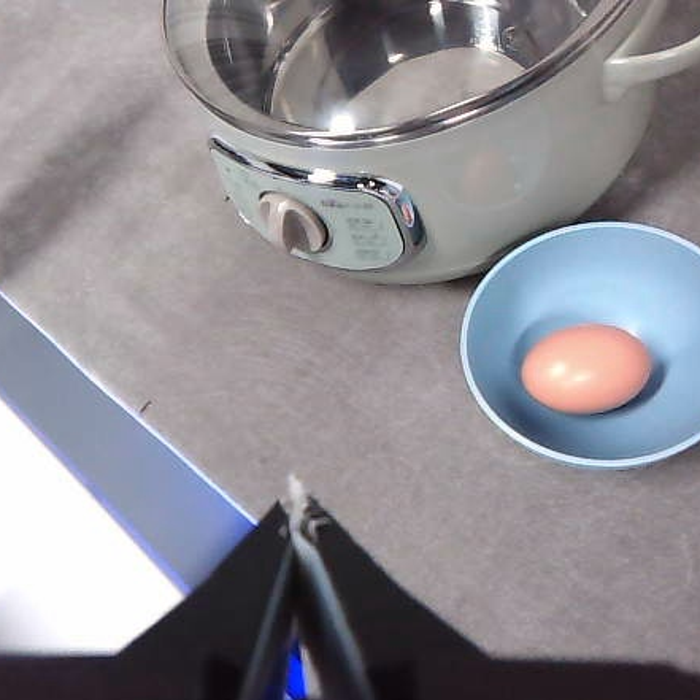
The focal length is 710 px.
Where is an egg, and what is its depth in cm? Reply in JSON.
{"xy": [591, 369], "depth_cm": 33.3}
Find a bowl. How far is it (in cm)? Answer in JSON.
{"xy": [640, 278], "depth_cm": 35.4}
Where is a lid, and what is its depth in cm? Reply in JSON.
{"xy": [308, 72], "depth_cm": 45.8}
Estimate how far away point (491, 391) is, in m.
0.348
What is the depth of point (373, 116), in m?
0.470
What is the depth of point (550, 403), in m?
0.345
